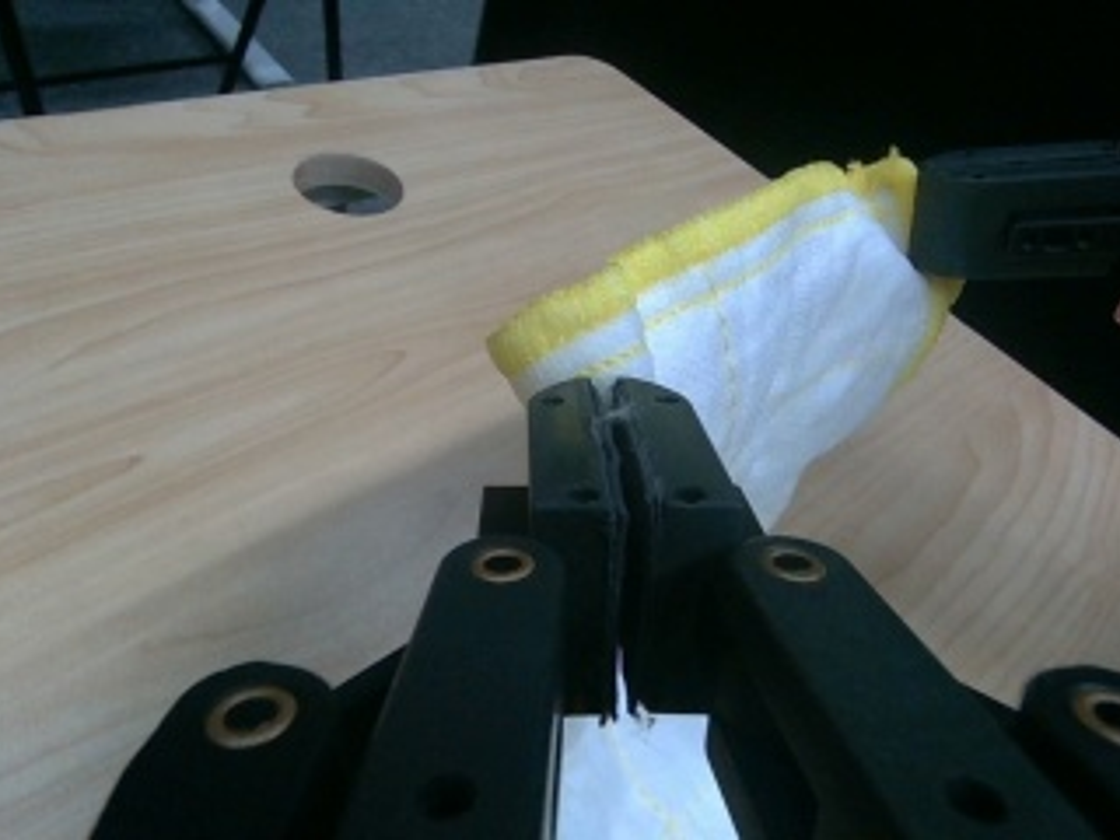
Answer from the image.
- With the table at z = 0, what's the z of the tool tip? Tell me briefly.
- The drop is 119 mm.
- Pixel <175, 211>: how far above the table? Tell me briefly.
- It's 0 mm up.
